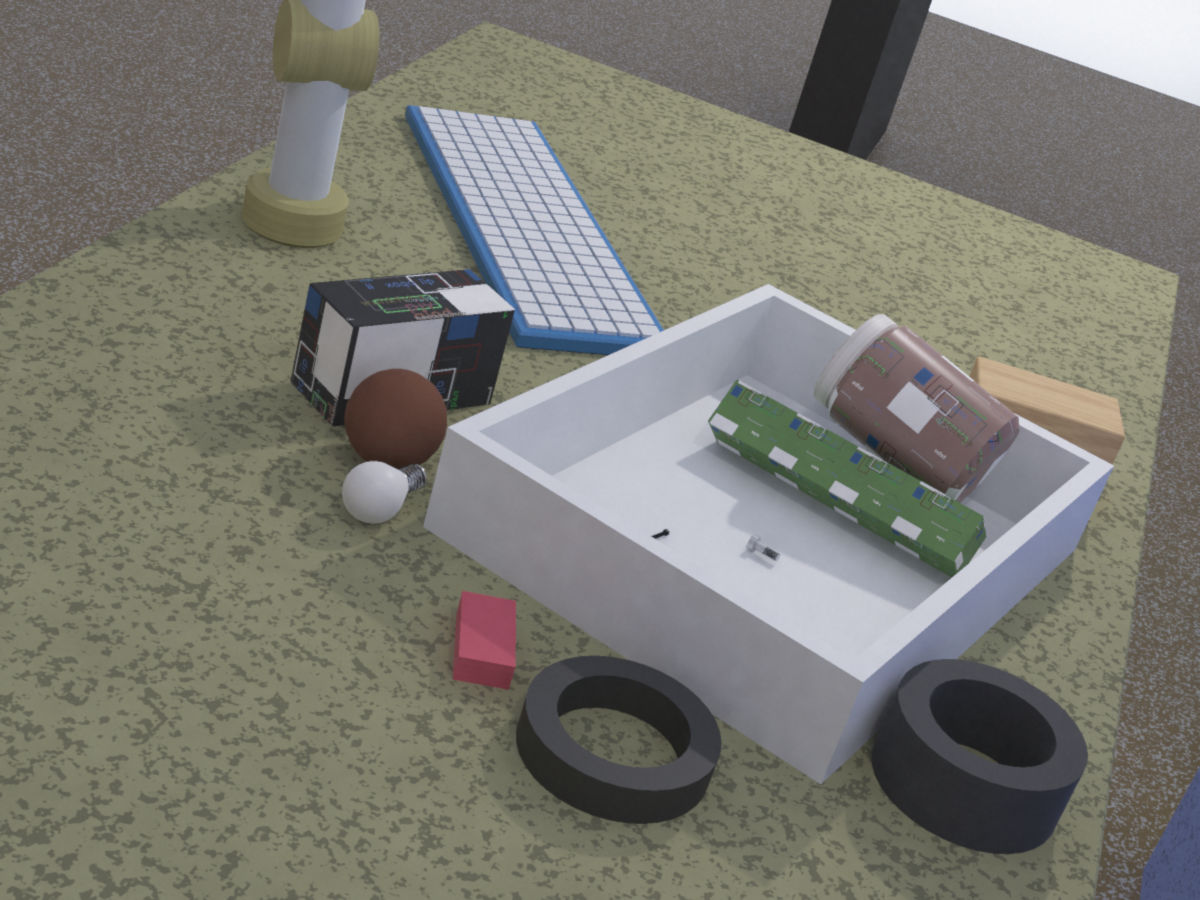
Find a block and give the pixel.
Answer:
(485, 640)

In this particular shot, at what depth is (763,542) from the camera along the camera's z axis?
4.065 feet

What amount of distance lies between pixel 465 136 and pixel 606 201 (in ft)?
0.47

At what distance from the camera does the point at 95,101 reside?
339.4 centimetres

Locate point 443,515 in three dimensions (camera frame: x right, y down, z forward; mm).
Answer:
(-98, 41, 1143)

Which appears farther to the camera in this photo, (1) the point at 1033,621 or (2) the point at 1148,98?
(2) the point at 1148,98

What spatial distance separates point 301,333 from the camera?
124.4 cm

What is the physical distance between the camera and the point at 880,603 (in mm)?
1211

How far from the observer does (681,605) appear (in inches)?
41.59

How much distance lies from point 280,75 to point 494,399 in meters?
0.30

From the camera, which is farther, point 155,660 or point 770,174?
point 770,174

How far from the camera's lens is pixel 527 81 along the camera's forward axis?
1909 mm

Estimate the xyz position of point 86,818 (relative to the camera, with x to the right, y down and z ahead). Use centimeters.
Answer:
(-24.5, 17.6, 87.2)

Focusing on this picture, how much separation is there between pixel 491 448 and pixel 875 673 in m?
0.27

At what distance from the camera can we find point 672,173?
1.79 m

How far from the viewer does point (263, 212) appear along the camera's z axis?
4.692 ft

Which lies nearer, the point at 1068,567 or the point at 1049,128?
the point at 1068,567

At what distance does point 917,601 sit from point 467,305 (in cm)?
36.5
